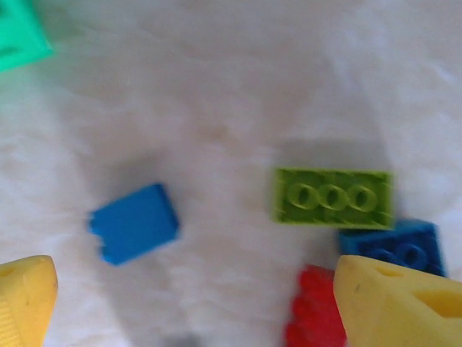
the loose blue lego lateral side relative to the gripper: Left
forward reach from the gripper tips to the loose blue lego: 7.1 cm
